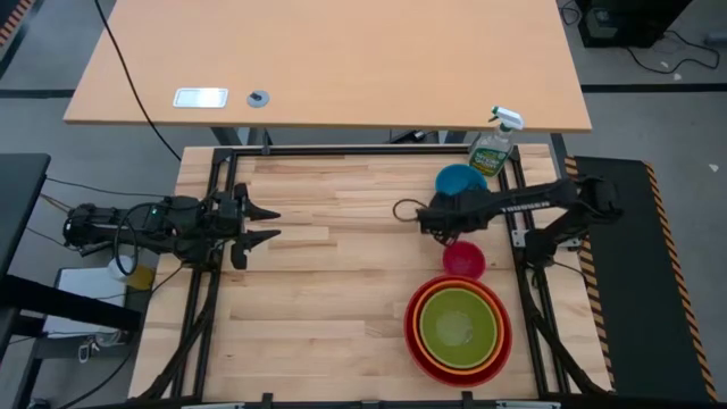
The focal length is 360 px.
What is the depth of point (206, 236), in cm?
75.3
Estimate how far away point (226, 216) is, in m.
0.705
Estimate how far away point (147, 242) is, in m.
0.876
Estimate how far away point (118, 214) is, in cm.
75.7
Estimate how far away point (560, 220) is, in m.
0.809
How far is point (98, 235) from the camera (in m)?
0.837
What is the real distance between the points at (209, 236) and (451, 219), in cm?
51.8
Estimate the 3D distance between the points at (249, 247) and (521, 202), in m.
0.557
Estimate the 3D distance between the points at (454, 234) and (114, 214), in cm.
78.6
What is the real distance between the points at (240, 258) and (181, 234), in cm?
13.7
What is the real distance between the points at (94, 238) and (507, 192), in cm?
92.0
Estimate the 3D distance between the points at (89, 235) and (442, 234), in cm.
84.1
